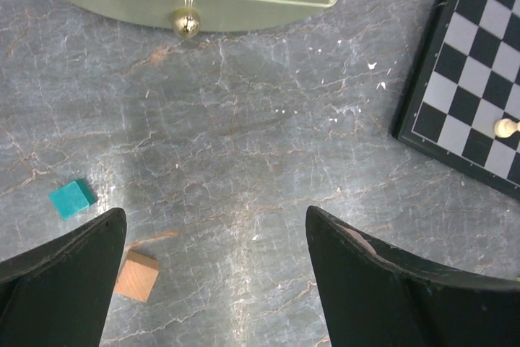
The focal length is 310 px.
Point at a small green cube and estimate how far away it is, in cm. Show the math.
Location: (72, 198)
Opposite edges: (65, 185), (79, 211)
Span in the image = √((79 − 65)² + (211 − 185)²) = 30 px
Actual span ≈ 2.5 cm
Depth = focal length × actual span ÷ span in the image = 310 × 2.5 ÷ 30 = 25.8 cm
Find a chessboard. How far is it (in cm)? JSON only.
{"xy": [463, 88], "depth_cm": 34.3}
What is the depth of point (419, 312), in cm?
6.4
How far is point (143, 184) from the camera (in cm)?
29.2
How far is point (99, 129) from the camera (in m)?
0.282
